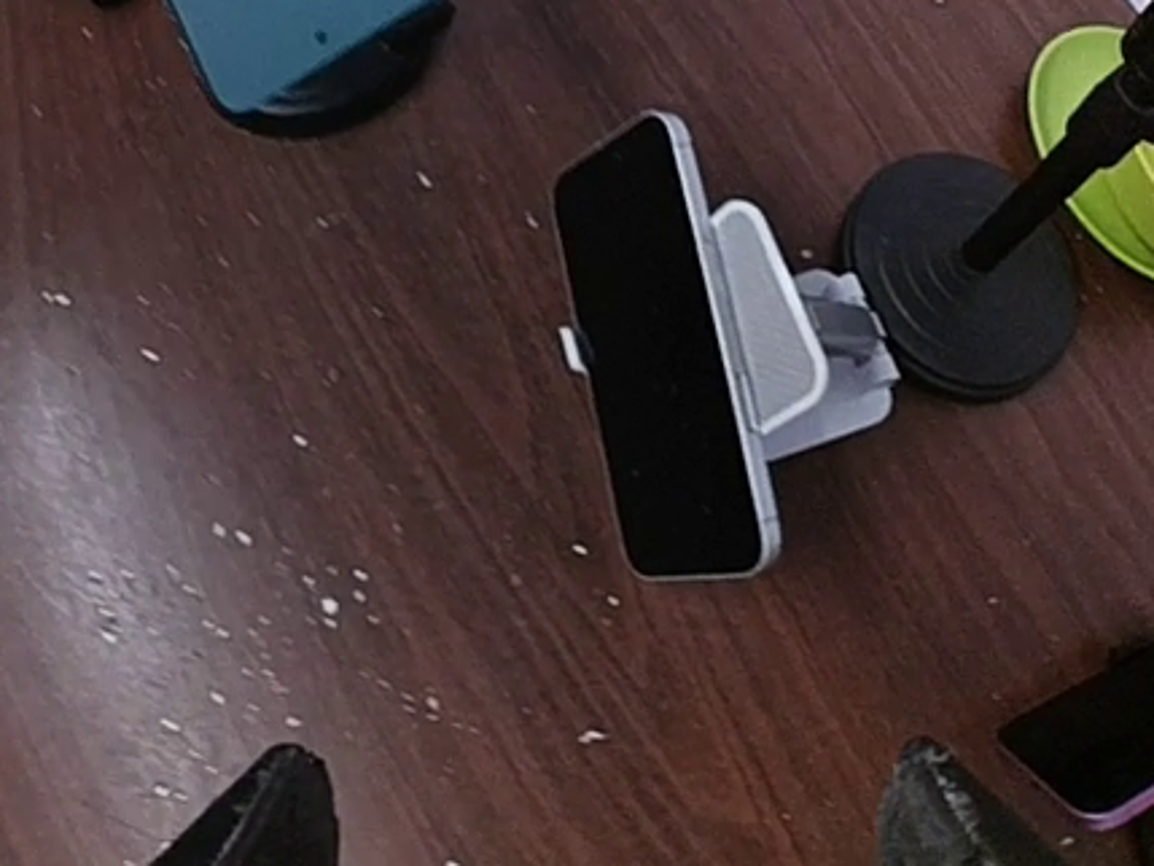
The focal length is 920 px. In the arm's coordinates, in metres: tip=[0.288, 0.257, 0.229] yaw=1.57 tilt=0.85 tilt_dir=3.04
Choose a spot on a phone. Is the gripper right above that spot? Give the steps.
Phone: pixel (663, 340)
Where the gripper would land: (531, 727)
Gap right in the image ≈ 0.038 m
Gap up in the image ≈ 0.119 m
Image right, in the arm's axes = (cos(yaw), sin(yaw)) = (cos(1.57), sin(1.57)) = (0.001, 1.000)
Image up, in the arm's axes = (-sin(yaw), cos(yaw)) = (-1.000, 0.001)
Move = gap right × image right + gap up × image up = 0.038 × (0.001, 1.000) + 0.119 × (-1.000, 0.001) = (-0.119, 0.038) m
Target = tip + move = (0.288, 0.257) + (-0.119, 0.038) = (0.169, 0.295) m
Distance to move = √((-0.119)² + 0.038²) = 0.125 m
Lined up (within 0.02 m)? 0.125 ≥ 0.02, so no
